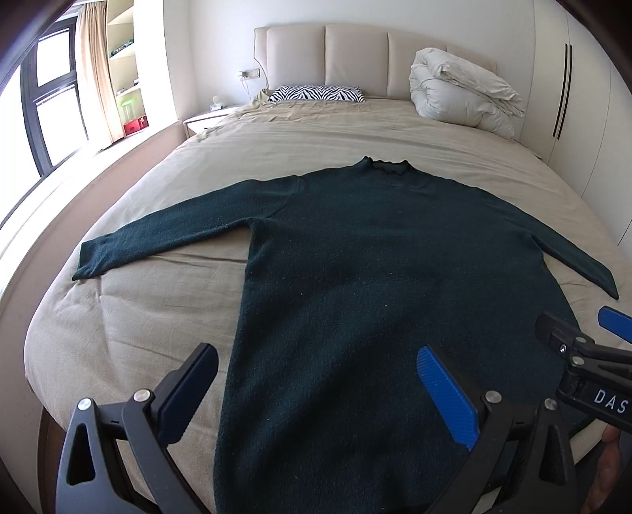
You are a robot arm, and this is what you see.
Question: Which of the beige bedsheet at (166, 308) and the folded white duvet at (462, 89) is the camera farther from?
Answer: the folded white duvet

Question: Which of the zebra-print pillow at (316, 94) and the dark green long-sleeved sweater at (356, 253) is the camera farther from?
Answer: the zebra-print pillow

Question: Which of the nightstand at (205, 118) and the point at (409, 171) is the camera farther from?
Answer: the nightstand at (205, 118)

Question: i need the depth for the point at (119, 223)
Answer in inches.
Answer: roughly 14.5 inches

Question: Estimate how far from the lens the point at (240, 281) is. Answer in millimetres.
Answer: roughly 268 millimetres

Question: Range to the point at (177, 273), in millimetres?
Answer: roughly 274 millimetres

